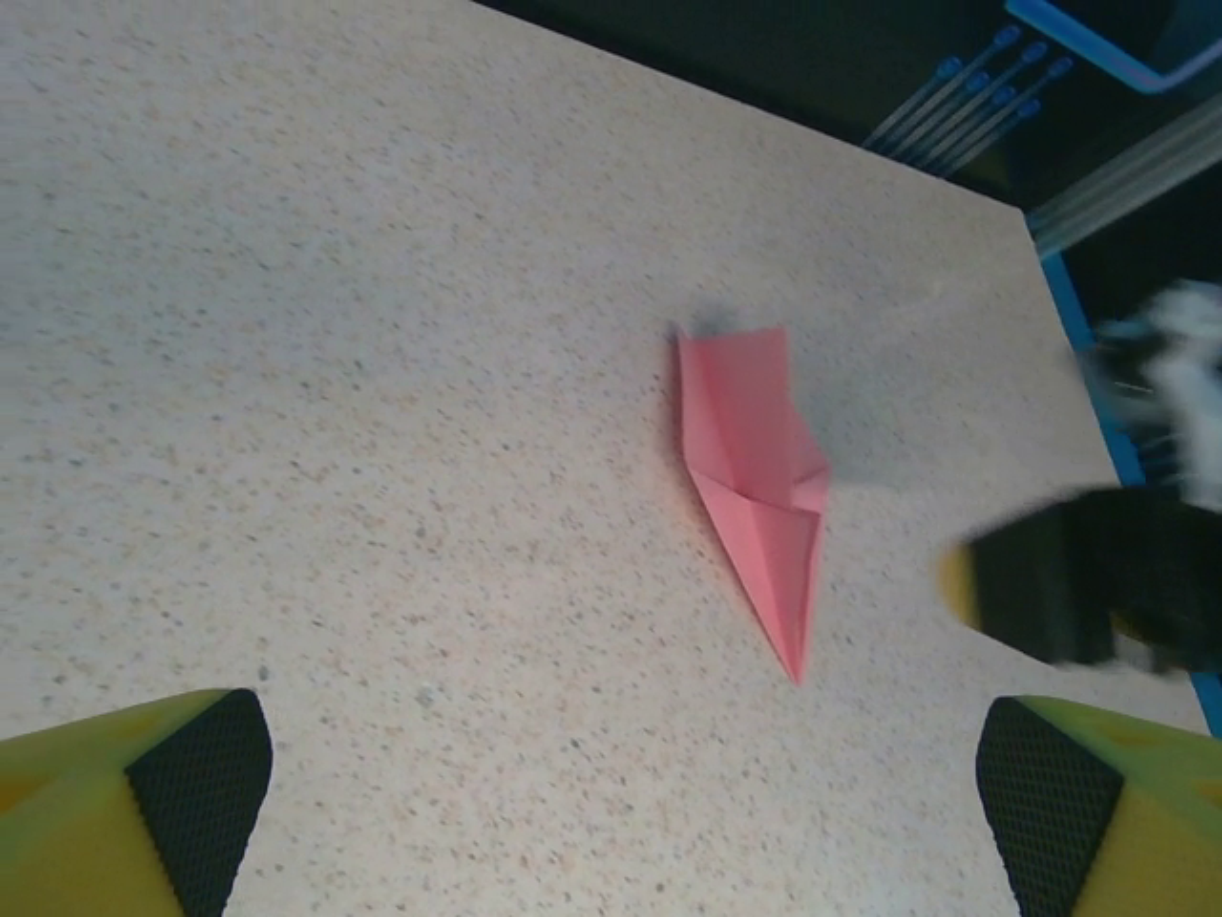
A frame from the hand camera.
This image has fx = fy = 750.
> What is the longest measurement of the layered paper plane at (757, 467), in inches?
7.0 in
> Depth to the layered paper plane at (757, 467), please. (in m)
0.424 m
